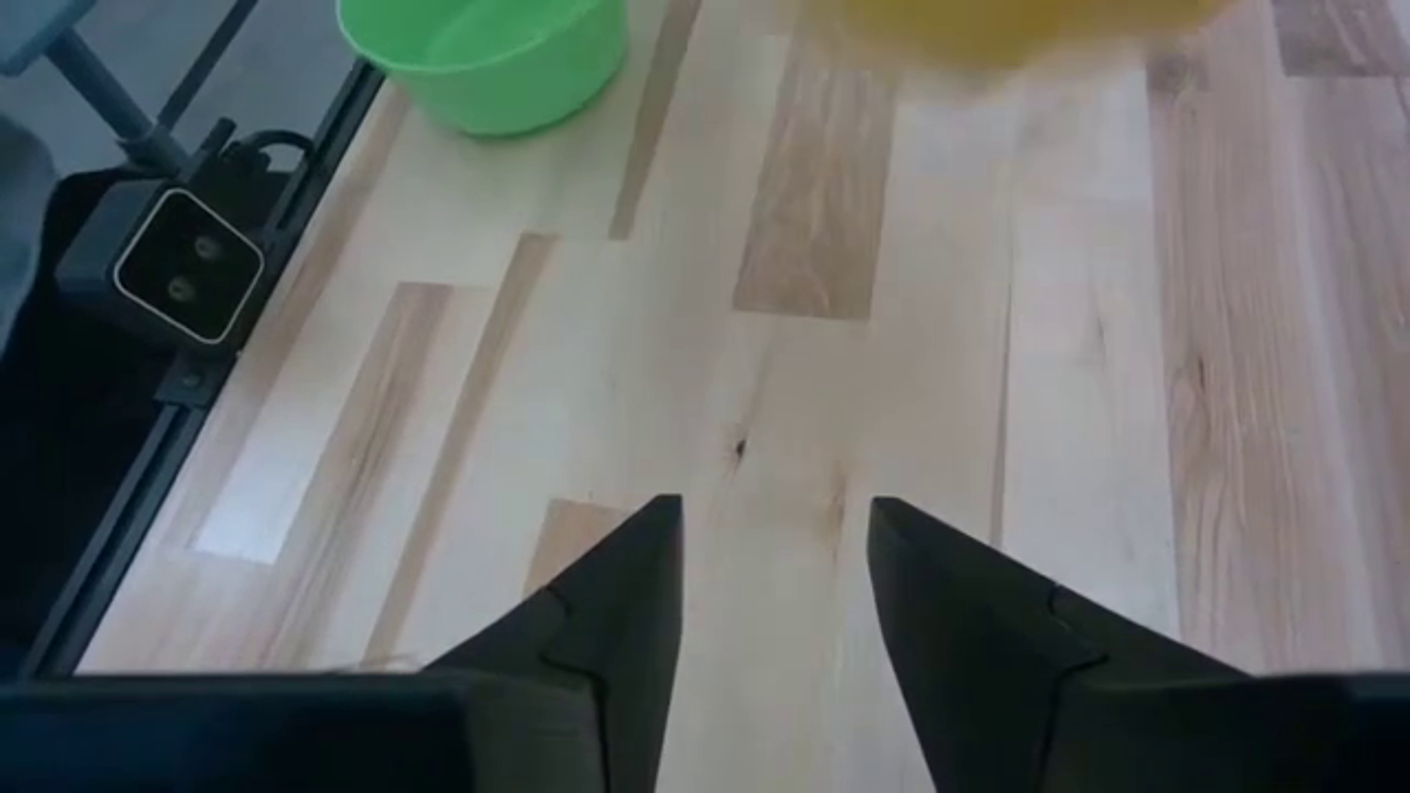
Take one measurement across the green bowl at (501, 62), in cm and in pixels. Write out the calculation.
Physical size ≈ 9.2 cm
Opposite edges: (377, 68), (617, 68)
Apparent size = 617 - 377 = 240 px
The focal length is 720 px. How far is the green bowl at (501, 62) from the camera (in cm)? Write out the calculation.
Distance = focal length · physical size / apparent size = 720 · 9.2 / 240 = 27.6 cm
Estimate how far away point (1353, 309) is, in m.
0.211
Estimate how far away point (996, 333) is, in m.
0.226
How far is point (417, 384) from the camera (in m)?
0.255
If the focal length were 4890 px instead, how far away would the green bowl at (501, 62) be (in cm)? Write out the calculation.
Distance = focal length · physical size / apparent size = 4890 · 9.2 / 240 = 187.4 cm
